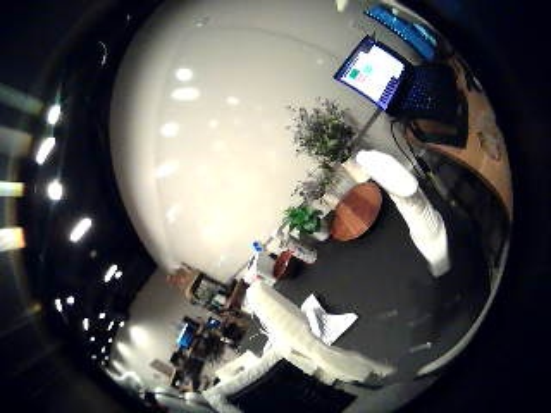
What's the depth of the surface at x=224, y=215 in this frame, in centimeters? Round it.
It's roughly 104 cm from the lens.
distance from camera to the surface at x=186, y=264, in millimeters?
Maybe 2184 mm.
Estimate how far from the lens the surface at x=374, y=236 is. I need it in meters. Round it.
Maybe 0.35 m.
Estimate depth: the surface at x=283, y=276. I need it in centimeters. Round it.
59 cm or so.
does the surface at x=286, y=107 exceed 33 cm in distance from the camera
yes
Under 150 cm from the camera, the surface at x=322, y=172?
yes
